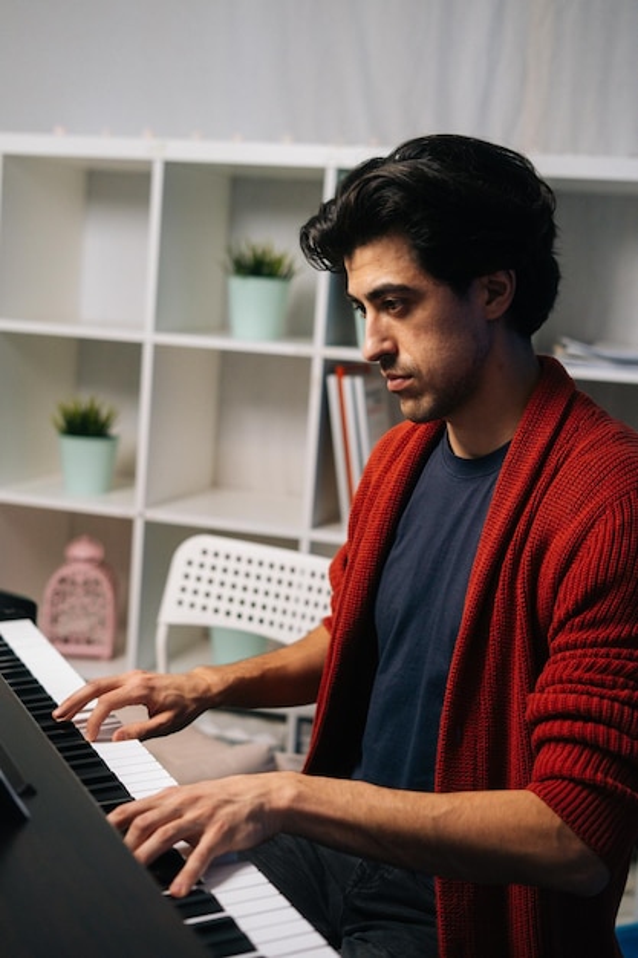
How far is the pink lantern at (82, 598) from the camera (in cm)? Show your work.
Opposite edges: (83, 536), (75, 658)
Real size ≈ 28.5 cm
Size in the image = √((83 - 75)² + (658 - 536)²) = 122 px
Focal length ≈ 1200 px
Depth = focal length · real size / size in the image = 1200 · 28.5 / 122 = 280.3 cm
